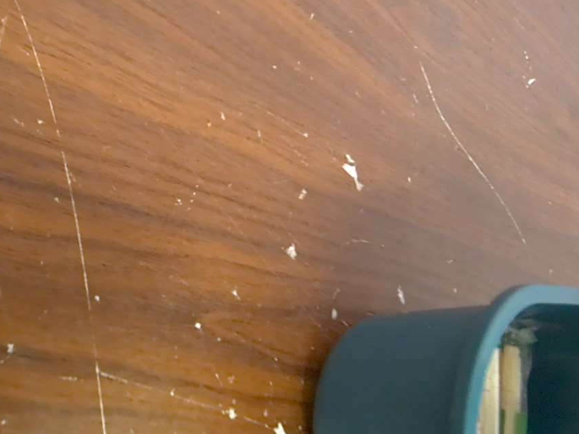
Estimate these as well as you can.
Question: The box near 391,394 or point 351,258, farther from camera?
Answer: Point 351,258 is more distant.

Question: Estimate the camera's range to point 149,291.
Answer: About 14.8 centimetres.

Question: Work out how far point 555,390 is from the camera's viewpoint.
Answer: Depth: 27.2 centimetres.

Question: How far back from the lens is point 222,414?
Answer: The depth is 16.4 centimetres.

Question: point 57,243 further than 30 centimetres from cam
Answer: Nope

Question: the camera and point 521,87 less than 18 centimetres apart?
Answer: Nope

